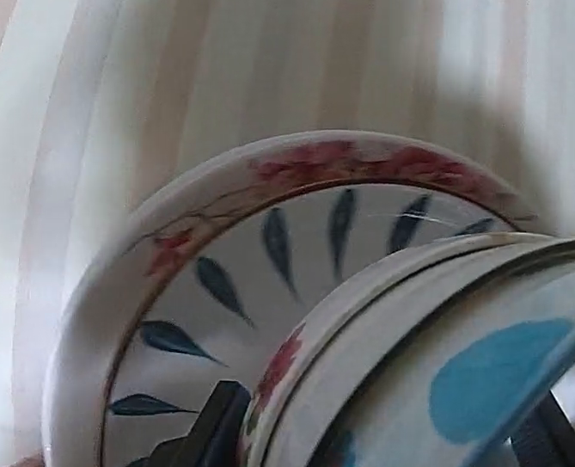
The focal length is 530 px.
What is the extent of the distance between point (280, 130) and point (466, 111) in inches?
3.45

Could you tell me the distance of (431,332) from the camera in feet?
0.243

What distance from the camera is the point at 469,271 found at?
0.265 ft

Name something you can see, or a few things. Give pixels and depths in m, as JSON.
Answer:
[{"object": "striped tablecloth", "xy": [118, 28], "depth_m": 0.196}]

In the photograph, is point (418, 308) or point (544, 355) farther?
point (418, 308)

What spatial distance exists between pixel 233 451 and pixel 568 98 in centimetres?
24.2

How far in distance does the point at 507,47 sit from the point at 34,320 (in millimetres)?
246

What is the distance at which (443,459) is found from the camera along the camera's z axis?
0.179 ft

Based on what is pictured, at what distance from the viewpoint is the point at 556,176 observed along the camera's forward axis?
24.0cm

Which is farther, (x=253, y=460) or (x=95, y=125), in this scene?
(x=95, y=125)

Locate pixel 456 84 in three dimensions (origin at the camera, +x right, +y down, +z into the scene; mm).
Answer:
(76, -69, 228)

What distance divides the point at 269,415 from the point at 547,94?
22.7 centimetres

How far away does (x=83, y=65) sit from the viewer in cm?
19.2

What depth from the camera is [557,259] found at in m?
0.076

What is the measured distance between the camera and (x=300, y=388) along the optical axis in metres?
0.086

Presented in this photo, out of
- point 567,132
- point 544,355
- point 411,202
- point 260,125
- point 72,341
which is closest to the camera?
point 544,355

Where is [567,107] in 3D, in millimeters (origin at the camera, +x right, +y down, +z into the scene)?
(144, -67, 243)

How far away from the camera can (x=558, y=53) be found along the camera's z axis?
24.4 cm
